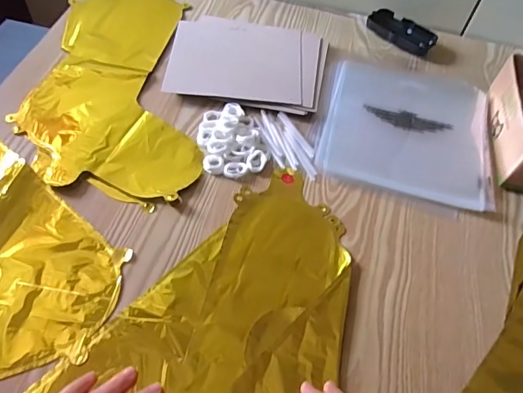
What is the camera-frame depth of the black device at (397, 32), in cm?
69.4
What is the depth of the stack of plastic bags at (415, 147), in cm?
57.9
